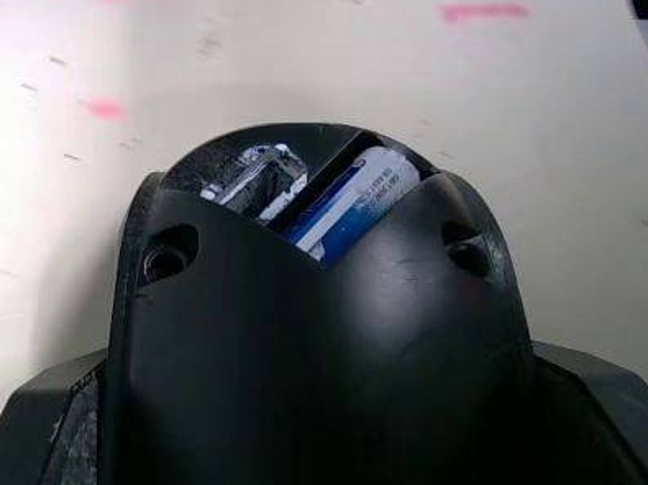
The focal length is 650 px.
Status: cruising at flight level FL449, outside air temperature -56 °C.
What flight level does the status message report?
The status message reports a flight level of FL449.
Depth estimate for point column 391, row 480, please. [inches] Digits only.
2.9
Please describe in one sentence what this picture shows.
The picture shows a black gripper device viewed from above, with a blue and white cylindrical object visible at its tip, over a pale surface bearing pink and dark marks.
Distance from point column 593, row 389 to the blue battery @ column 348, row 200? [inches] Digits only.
1.6
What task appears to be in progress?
A cylindrical object appears to be being handled or inserted into a slot.
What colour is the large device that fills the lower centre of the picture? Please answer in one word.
Black.
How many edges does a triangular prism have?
Nine edges.
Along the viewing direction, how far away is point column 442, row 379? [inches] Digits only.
3.2
